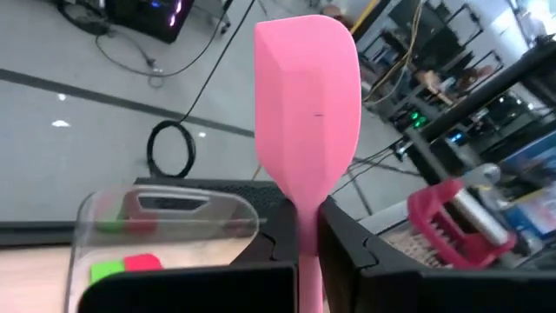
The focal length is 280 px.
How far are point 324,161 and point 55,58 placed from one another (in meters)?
1.930

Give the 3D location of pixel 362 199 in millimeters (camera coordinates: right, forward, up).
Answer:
(651, 2220, -320)

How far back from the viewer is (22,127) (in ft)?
3.830

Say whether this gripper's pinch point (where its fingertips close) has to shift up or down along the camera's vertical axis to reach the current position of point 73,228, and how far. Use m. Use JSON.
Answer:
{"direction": "down", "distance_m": 0.049}

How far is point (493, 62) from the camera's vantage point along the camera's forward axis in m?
3.125

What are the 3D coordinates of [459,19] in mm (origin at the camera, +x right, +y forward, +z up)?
(1975, 3070, 1539)

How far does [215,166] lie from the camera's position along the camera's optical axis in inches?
60.51

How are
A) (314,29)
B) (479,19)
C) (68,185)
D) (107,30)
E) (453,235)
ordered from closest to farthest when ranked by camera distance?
(314,29) → (453,235) → (68,185) → (107,30) → (479,19)

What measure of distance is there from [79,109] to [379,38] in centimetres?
308.9

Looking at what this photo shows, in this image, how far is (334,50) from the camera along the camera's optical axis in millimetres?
91

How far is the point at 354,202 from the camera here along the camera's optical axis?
2129 mm

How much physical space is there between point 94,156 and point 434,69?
3.541 m

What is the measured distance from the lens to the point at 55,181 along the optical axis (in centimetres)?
110.5

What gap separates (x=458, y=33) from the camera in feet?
10.283

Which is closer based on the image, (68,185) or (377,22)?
(68,185)

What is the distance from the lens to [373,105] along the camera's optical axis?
365.0 cm

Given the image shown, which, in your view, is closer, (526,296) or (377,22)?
(526,296)

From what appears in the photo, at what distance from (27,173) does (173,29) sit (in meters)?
1.550

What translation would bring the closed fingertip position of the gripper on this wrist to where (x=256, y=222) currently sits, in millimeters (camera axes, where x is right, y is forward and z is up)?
(-45, 303, -73)

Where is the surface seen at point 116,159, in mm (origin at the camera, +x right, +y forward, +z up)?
(-770, 1316, -2)

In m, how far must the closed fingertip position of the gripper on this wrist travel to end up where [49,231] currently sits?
0.278

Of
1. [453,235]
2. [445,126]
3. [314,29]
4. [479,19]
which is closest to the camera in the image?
[314,29]

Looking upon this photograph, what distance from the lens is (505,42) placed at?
3.014 metres

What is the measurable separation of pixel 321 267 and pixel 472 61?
156.08 inches

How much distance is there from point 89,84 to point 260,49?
1788mm

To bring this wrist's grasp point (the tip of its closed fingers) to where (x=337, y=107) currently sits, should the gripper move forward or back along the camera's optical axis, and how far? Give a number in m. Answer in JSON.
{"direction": "back", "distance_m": 0.018}
